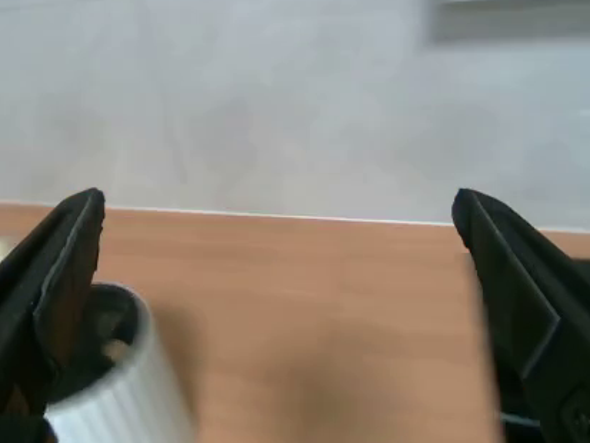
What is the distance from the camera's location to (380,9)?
629 mm

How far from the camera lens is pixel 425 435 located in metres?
0.49

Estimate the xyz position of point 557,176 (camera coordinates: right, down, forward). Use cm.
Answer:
(38.0, -6.6, 71.8)

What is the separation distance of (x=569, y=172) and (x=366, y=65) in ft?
1.09

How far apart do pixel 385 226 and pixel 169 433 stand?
1.639 ft

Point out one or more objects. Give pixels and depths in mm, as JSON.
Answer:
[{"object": "holder", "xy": [127, 383], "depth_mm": 348}]

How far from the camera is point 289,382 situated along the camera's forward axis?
556mm

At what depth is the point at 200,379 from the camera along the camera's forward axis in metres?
0.57

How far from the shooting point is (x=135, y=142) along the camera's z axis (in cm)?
82.1

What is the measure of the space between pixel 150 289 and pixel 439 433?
17.33 inches

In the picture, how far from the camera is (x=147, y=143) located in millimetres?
817

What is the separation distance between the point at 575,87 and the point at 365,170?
0.974 ft

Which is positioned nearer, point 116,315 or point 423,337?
point 116,315

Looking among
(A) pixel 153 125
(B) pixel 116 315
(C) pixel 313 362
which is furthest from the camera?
(A) pixel 153 125

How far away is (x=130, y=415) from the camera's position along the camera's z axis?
359 millimetres

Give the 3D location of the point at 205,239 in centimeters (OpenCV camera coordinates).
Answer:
(-15.9, 3.1, 80.7)

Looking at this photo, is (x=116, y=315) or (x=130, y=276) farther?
(x=130, y=276)

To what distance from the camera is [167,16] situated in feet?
2.24
